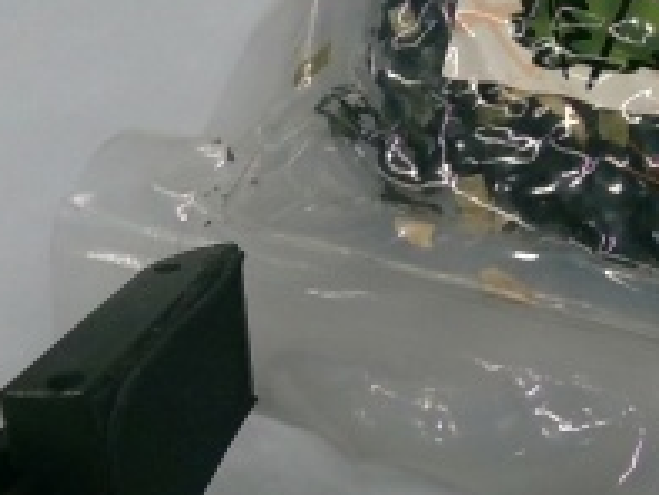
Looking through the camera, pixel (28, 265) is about 0.144 m away.
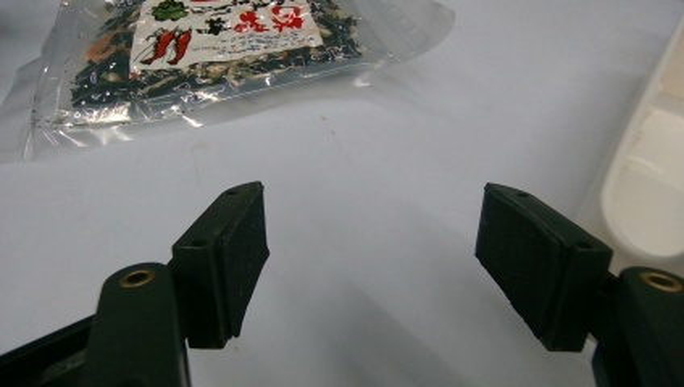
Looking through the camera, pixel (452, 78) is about 0.228 m away.
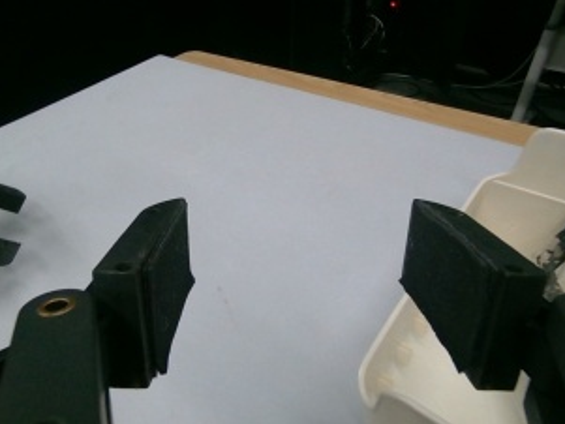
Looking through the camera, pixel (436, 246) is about 0.092 m away.
